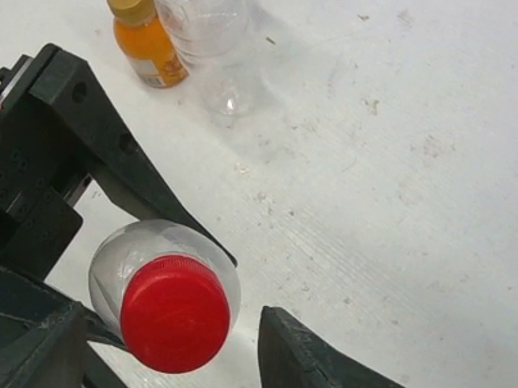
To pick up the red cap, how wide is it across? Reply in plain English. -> The breadth of the red cap is about 31 mm.
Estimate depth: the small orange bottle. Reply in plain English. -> The camera sees the small orange bottle at a depth of 515 mm.
